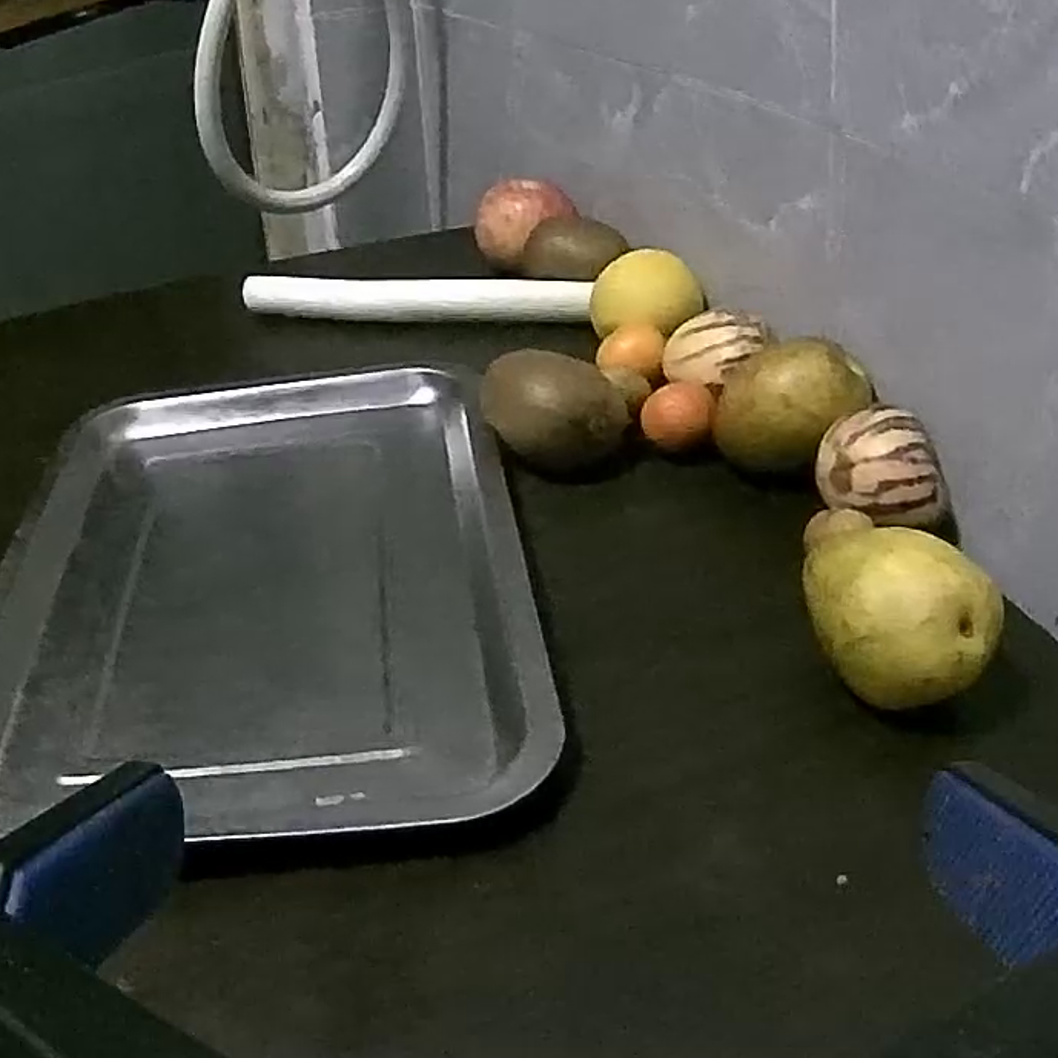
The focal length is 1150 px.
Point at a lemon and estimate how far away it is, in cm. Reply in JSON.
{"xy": [645, 292], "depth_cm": 55.7}
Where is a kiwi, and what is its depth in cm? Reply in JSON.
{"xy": [558, 410], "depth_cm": 46.9}
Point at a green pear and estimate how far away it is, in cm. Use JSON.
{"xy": [791, 407], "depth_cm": 44.4}
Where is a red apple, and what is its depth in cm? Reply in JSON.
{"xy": [519, 218], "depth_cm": 67.5}
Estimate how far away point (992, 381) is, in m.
0.391
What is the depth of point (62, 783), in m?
0.335
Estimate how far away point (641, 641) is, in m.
0.393
